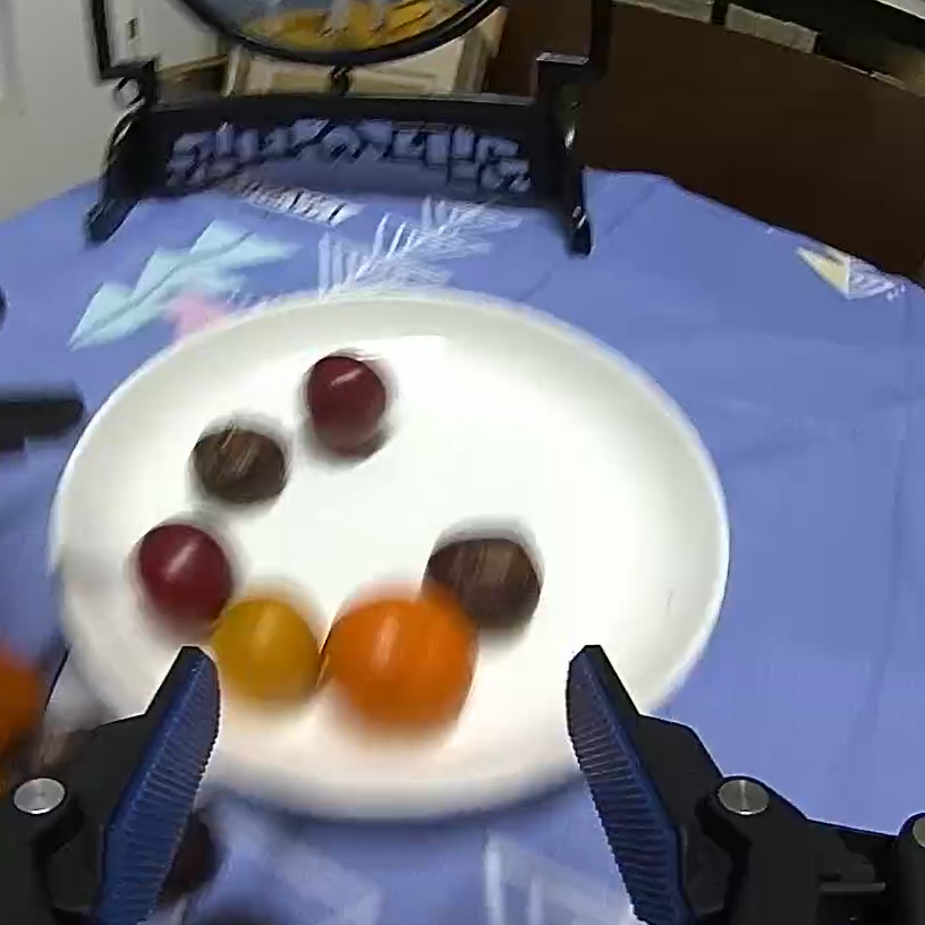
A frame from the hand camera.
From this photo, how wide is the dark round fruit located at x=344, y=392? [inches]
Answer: 1.3
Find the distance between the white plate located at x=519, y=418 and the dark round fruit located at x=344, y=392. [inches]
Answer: 3.5
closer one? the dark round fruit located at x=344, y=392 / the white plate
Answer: dark round fruit
